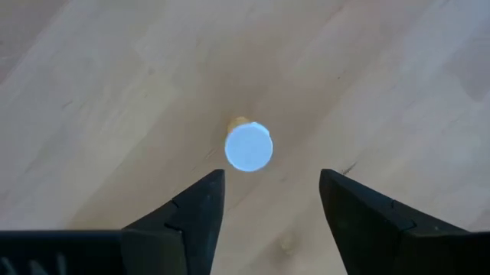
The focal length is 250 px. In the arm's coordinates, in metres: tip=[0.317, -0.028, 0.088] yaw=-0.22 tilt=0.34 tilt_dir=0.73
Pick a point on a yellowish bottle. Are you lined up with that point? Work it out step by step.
Yellowish bottle: pixel (249, 147)
Where the gripper would land: (251, 168)
Error right in the image ≈ -0.002 m
Error up in the image ≈ 0.013 m
Image right, in the arm's axes = (cos(yaw), sin(yaw)) = (cos(-0.22), sin(-0.22)) = (0.976, -0.218)
Image up, in the arm's axes = (-sin(yaw), cos(yaw)) = (0.218, 0.976)
Move = error right × image right + error up × image up = -0.002 × (0.976, -0.218) + 0.013 × (0.218, 0.976) = (0.001, 0.013) m
Target = tip + move = (0.317, -0.028) + (0.001, 0.013) = (0.318, -0.015) m
Length of the move = √(0.001² + 0.013²) = 0.013 m
Lined up (within 0.02 m)? 0.013 < 0.02, so yes
